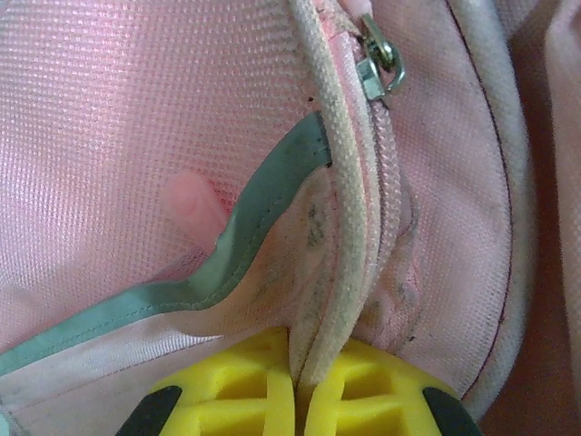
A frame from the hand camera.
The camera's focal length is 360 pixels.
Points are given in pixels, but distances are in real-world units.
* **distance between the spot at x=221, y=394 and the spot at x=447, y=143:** 7 cm
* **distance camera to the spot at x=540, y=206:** 8 cm
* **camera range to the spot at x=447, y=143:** 8 cm
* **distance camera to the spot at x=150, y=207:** 10 cm
